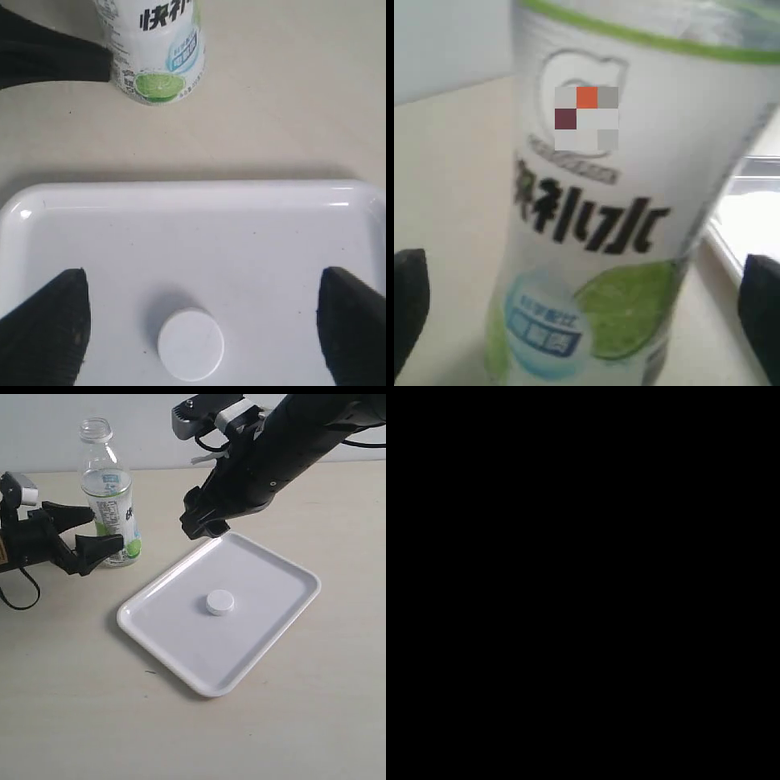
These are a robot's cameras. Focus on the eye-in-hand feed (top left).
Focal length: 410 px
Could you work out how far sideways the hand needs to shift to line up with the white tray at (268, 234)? right: 4.6 centimeters
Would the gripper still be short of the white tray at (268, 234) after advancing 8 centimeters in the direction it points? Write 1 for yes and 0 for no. 1
